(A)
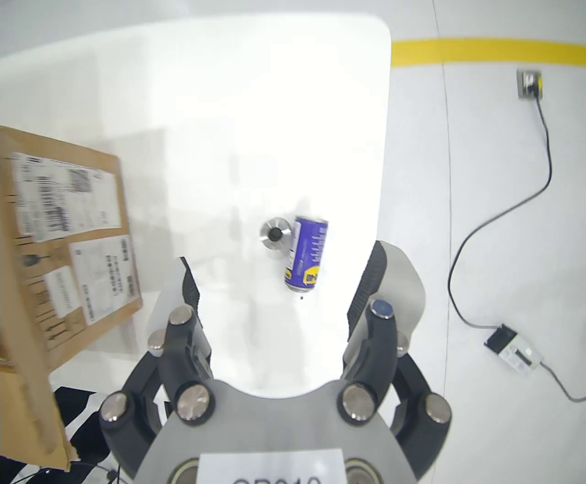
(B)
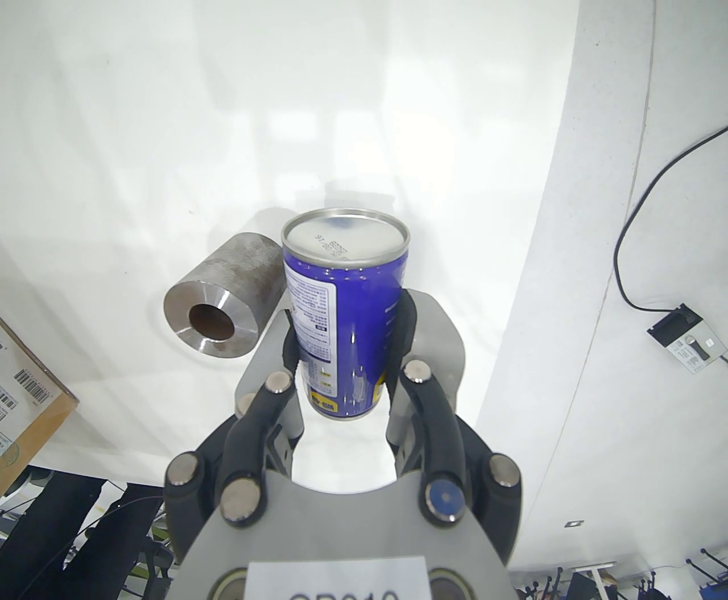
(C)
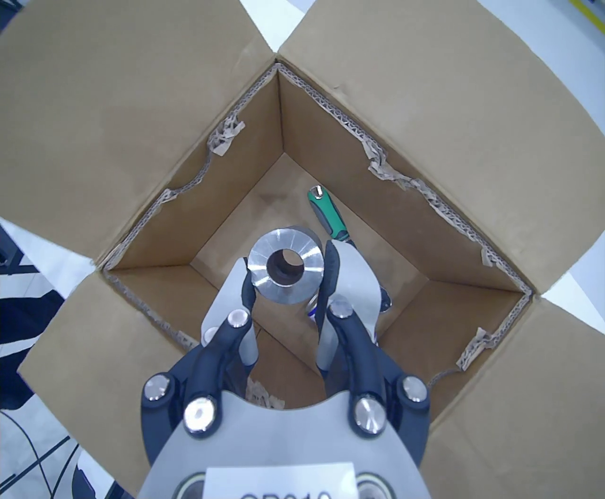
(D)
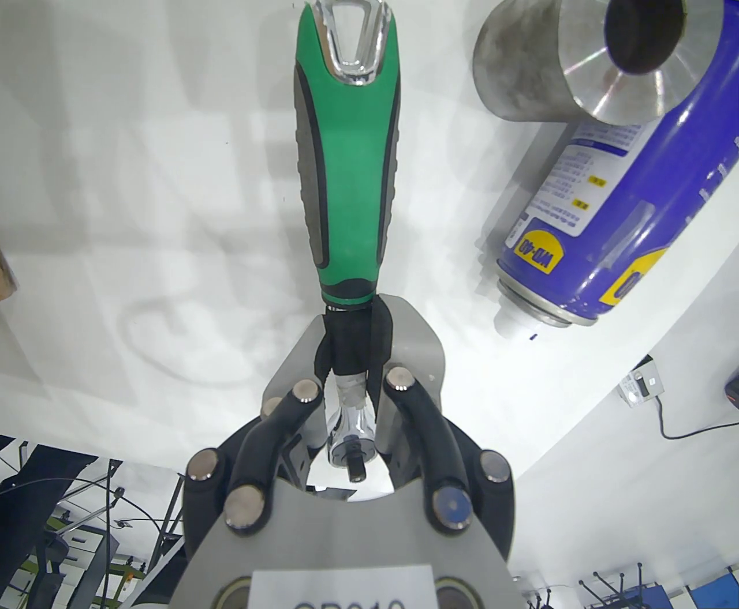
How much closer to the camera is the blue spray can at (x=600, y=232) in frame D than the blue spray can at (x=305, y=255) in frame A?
8.0 in
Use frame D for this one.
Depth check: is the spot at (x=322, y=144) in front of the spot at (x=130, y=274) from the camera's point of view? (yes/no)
Yes
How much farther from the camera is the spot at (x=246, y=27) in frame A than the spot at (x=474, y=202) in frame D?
6.3 in
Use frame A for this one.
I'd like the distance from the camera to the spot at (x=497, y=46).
29.4 in
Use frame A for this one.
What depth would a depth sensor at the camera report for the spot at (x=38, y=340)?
7.7 in
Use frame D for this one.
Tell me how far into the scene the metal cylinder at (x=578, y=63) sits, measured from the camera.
1.9 in
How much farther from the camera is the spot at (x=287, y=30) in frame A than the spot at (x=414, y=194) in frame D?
6.2 in
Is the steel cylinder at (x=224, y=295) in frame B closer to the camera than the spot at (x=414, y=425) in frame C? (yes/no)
No
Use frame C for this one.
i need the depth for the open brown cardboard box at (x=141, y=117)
6.0 in
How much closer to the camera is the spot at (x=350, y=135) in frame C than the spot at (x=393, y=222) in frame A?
26.8 in
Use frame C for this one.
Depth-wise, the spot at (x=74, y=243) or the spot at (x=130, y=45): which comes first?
The spot at (x=130, y=45)
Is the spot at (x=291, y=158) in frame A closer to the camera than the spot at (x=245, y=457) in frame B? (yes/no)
No
